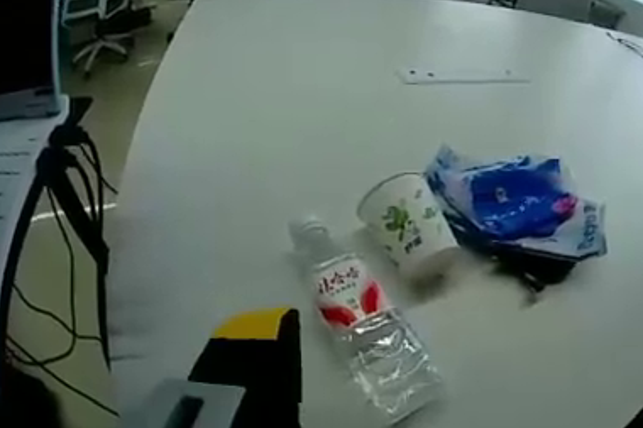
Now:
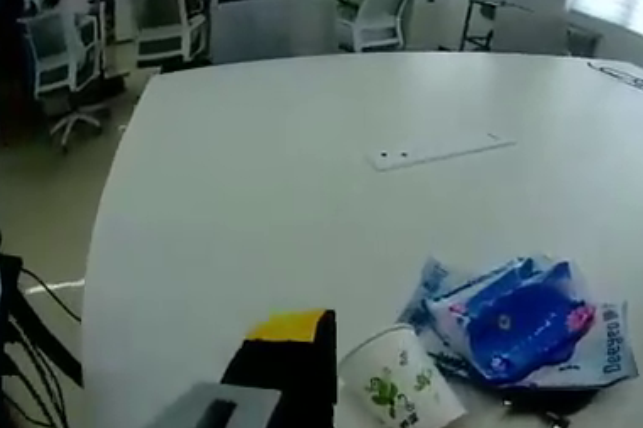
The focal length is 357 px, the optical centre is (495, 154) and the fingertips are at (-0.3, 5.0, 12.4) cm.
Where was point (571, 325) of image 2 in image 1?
[555, 209]
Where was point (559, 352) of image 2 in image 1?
[543, 227]
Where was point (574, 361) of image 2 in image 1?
[555, 236]
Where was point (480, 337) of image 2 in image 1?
[480, 198]
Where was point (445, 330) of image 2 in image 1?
[451, 194]
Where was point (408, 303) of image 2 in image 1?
[423, 171]
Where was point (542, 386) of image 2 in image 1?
[525, 247]
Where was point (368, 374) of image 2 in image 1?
[386, 205]
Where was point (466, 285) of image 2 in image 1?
[472, 168]
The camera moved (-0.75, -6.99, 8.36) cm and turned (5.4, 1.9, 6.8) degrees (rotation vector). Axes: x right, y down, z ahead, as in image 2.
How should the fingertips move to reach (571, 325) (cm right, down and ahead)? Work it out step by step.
In image 1: (555, 209)
Lens distortion: too large to triangulate
Depth ≈ 29.5 cm
Right of the camera ≈ 6.9 cm
Down from the camera ≈ 15.7 cm
From the fingertips = (right, down, depth) - fingertips = (6.9, 15.7, 29.5) - (-0.3, 5.0, 12.4) = (7.2, 10.7, 17.1) cm
Between the fingers? no
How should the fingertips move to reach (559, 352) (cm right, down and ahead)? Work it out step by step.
In image 1: (543, 227)
Lens distortion: too large to triangulate
Depth ≈ 27.5 cm
Right of the camera ≈ 5.6 cm
Down from the camera ≈ 17.4 cm
From the fingertips = (right, down, depth) - fingertips = (5.6, 17.4, 27.5) - (-0.3, 5.0, 12.4) = (5.9, 12.4, 15.1) cm
Between the fingers? no
